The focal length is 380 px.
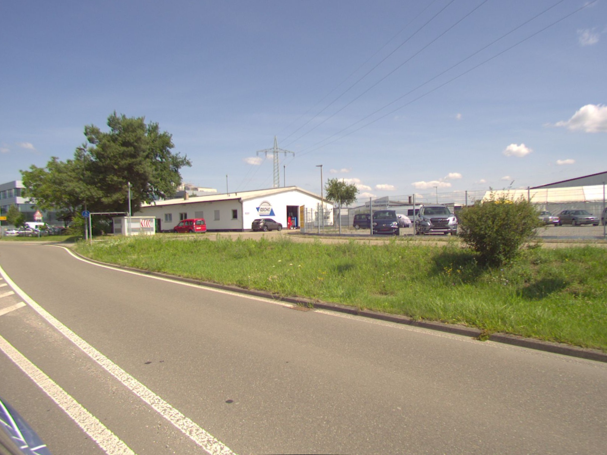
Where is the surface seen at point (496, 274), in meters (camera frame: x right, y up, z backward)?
(3.61, -0.85, -7.06)

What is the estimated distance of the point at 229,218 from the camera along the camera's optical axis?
4851 centimetres

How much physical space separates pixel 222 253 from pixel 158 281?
8.44 ft

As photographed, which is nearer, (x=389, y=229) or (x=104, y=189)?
(x=389, y=229)

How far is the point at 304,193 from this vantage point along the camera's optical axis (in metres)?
56.7

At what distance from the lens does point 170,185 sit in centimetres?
4276

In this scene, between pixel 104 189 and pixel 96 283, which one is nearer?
pixel 96 283

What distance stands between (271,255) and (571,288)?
23.4 feet

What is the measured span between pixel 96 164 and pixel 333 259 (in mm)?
32611

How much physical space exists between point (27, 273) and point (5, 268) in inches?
131

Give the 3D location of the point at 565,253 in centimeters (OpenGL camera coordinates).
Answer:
(502, -48, -719)

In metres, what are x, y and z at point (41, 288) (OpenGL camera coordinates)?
(-6.69, -1.51, -9.77)

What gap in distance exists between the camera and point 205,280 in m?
9.75

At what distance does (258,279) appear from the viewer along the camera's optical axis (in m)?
8.60

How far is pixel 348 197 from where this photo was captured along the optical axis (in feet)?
188

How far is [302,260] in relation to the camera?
9.77 m

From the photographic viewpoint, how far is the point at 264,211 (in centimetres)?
4999

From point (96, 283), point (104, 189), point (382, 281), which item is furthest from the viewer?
point (104, 189)

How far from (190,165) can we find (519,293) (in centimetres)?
4483

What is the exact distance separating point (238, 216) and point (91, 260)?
3058 cm

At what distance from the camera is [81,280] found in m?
11.1

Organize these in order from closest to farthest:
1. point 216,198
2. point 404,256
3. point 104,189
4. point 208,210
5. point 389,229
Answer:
point 404,256 → point 389,229 → point 104,189 → point 208,210 → point 216,198
